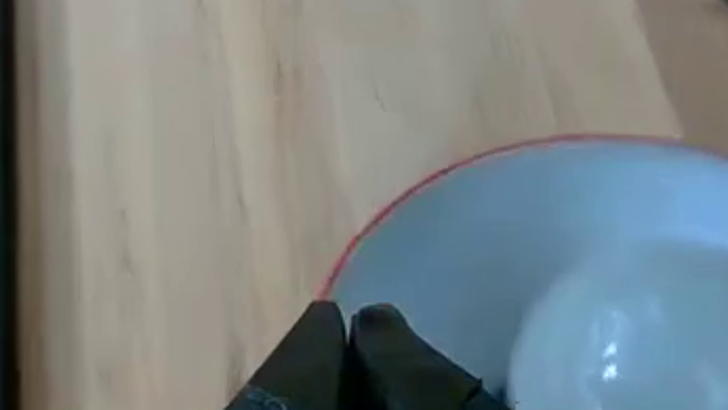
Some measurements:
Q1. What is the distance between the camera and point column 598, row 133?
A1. 280 millimeters

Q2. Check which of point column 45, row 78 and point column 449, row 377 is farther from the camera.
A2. point column 45, row 78

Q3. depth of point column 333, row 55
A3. 297 millimeters

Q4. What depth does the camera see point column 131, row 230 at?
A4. 275 millimeters

